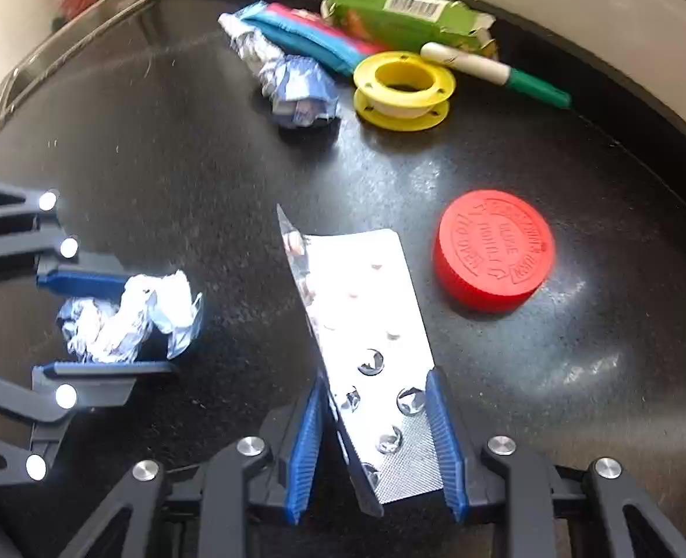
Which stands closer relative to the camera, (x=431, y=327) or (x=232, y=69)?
(x=431, y=327)

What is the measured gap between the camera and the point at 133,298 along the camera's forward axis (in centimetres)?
11.7

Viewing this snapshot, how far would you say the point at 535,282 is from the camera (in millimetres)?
122

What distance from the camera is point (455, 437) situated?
79mm

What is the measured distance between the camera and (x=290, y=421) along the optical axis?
0.289 feet

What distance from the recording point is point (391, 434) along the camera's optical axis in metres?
0.116

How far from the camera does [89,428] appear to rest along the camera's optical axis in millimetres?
134

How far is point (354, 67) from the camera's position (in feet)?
0.641

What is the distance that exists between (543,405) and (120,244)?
0.225 m

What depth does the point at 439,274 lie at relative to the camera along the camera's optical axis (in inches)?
5.55

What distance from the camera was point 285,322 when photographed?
0.477 ft

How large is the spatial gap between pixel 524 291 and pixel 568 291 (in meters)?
0.034

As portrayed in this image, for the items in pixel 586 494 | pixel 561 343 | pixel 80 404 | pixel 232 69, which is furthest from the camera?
pixel 232 69

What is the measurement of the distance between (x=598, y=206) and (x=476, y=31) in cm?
12.0

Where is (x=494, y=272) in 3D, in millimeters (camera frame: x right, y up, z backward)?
(56, 3, -125)

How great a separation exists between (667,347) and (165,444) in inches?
9.27

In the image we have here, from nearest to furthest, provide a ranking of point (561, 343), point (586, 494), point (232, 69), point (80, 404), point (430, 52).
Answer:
point (586, 494)
point (80, 404)
point (561, 343)
point (430, 52)
point (232, 69)

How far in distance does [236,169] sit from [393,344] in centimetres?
12.7

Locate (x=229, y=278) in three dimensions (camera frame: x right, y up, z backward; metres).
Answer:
(-0.052, 0.001, -0.157)

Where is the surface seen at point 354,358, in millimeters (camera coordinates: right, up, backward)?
(4, -29, -129)

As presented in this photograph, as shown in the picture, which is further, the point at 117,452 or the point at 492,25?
the point at 492,25

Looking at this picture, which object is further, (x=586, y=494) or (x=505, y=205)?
(x=505, y=205)

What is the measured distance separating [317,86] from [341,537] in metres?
0.204
